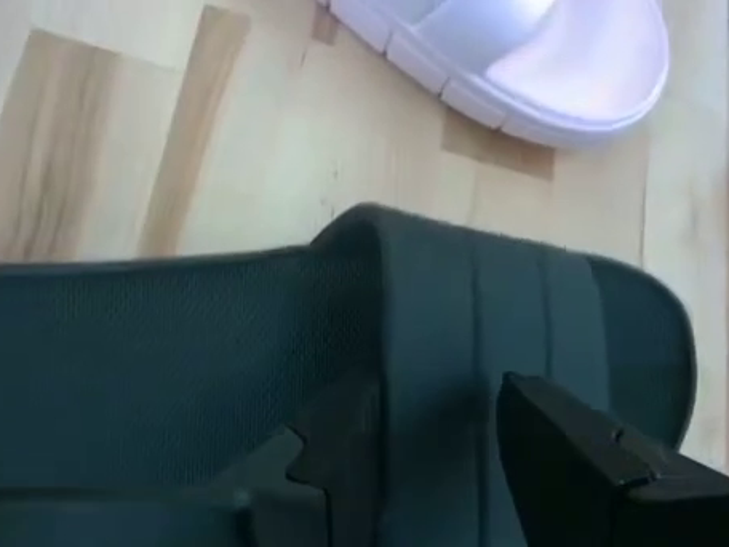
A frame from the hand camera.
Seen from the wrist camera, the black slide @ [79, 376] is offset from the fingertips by 82 mm to the left.
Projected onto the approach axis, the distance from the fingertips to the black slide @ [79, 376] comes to 8 mm.
